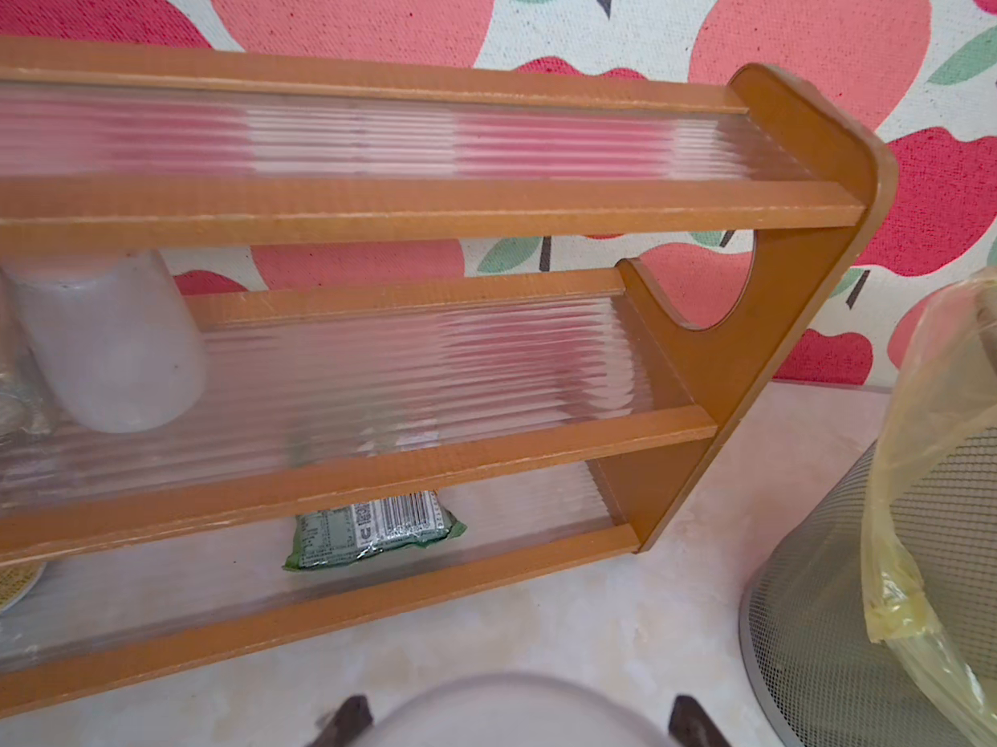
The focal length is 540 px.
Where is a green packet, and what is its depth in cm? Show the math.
Location: (370, 529)
Endpoints: (292, 546), (453, 515)
Size in pixels = sqrt((453 - 292)^2 + (546 - 515)^2) = 164 px
Physical size: about 10.9 cm
Distance = focal length * physical size / size in pixels = 540 * 10.9 / 164 = 35.9 cm
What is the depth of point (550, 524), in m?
0.439
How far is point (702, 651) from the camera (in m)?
0.400
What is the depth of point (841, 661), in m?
0.314
